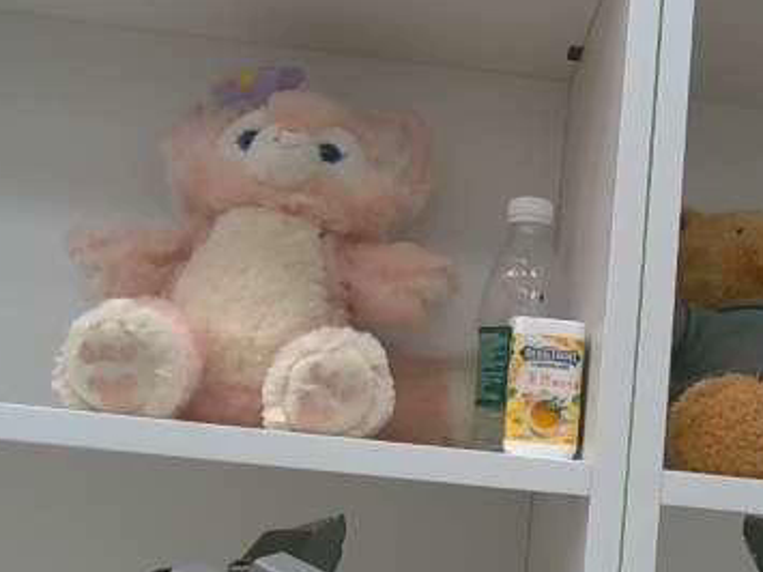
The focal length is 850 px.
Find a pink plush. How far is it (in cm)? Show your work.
Pixel: (222, 323)
Edge pixels: (74, 238), (453, 276)
Size in pixels = sqrt((453 - 74)^2 + (276 - 238)^2) = 381 px
Physical size ≈ 24.7 cm
Depth = focal length * physical size / size in pixels = 850 * 24.7 / 381 = 55.1 cm
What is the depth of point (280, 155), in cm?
56.4
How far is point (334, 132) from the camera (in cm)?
59.3
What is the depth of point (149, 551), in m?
0.645
